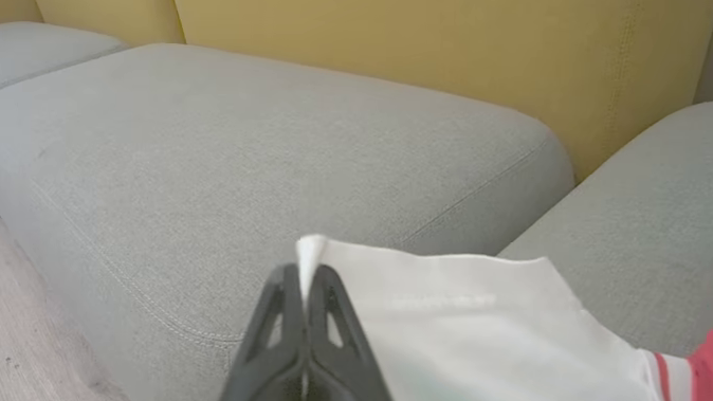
**Taking depth into account, what's the distance between the grey seat cushion at <257, 142> and the point at <188, 99> (cm)? Return JSON.**
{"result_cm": 24.1}

**Taking depth into account, what's the distance between the point at <636, 73> and the point at <333, 1> (cm)? Return JSON.**
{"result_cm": 50.2}

**Taking depth into account, what's the distance between the point at <698, 370> and the point at <661, 340> (cm)? Return JSON.**
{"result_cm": 4.5}

**Taking depth into account, what's the distance between the point at <145, 77> and the point at <52, 34> (cm)? Return JSON.**
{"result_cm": 86.6}

**distance from camera to the grey seat cushion at <257, 142> (cm)? Return JSON.**
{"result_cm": 65.3}

**What is the distance between the camera and the point at <188, 99> (cm)? Return JSON.**
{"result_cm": 82.3}

**What distance separates the point at <52, 34> from the camera (cm)? Return JSON.**
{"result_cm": 157.3}

